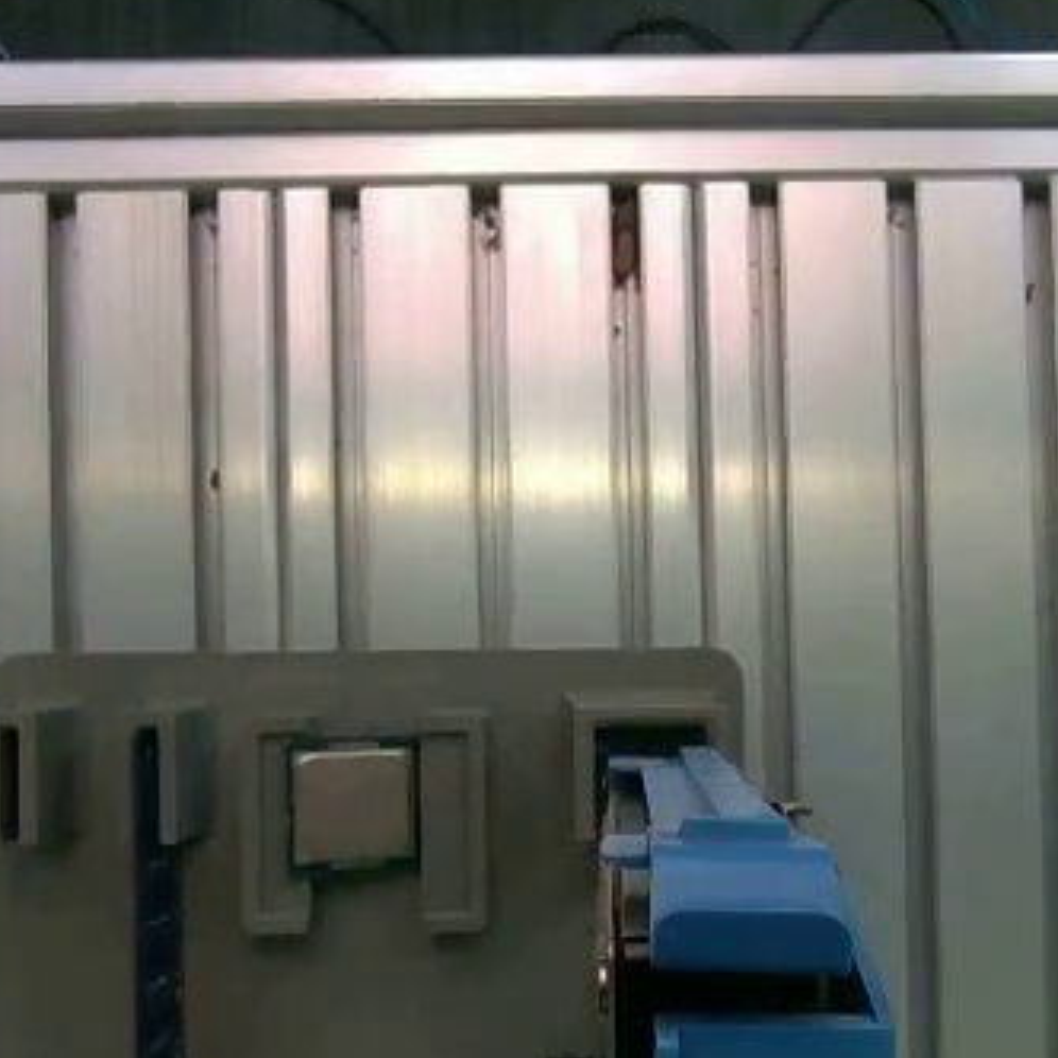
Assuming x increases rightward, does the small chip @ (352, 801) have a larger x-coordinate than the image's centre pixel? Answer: no
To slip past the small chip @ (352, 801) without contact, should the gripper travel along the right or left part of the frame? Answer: right
